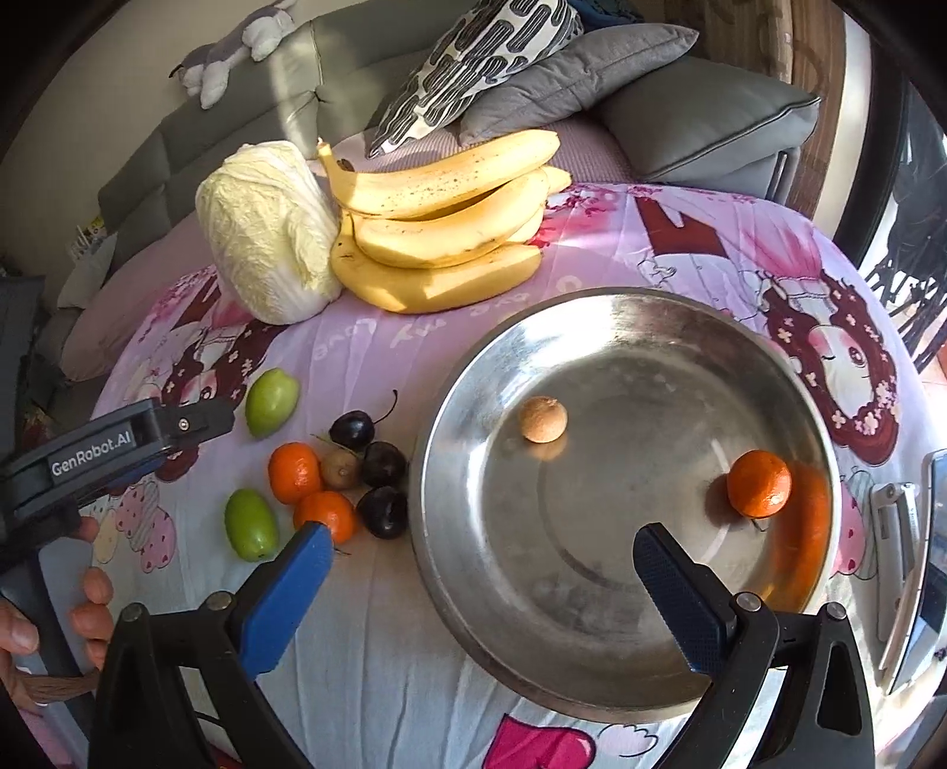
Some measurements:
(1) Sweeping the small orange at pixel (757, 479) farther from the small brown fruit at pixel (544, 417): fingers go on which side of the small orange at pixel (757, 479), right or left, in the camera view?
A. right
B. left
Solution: B.
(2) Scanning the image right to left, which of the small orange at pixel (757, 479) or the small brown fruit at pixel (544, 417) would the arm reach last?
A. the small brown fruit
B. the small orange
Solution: A.
